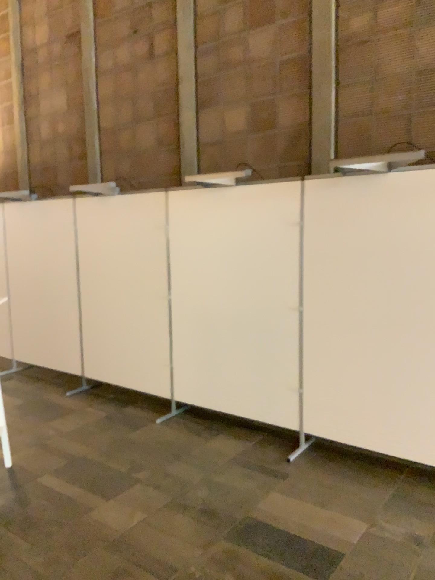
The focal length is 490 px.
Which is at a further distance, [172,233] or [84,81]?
[84,81]

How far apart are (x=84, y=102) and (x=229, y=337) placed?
292cm

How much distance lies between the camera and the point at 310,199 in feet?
10.9

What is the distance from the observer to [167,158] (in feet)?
14.3

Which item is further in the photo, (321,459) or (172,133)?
(172,133)

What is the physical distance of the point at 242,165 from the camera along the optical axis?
387 cm

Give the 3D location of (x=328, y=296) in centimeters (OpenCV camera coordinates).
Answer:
(76, 9, 330)

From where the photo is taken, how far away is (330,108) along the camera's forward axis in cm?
338

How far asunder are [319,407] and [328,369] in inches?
11.8

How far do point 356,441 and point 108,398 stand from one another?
92.5 inches

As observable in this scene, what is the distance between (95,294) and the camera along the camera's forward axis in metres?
4.75

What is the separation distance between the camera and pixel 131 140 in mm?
4559

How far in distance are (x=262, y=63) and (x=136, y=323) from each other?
242 centimetres

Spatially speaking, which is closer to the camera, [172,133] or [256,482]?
[256,482]

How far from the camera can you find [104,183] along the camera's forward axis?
4.84 m

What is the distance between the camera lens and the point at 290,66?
354 cm

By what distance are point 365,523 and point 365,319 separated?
120cm

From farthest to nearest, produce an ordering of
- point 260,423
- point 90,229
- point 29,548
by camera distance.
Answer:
1. point 90,229
2. point 260,423
3. point 29,548

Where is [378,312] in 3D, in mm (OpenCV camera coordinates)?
(1029, 185, 3102)

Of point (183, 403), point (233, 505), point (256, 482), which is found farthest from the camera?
point (183, 403)

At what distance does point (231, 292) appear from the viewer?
3.77m

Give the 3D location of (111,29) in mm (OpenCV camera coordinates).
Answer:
(-992, -2388, 4582)

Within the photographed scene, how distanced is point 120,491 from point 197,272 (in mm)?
1725
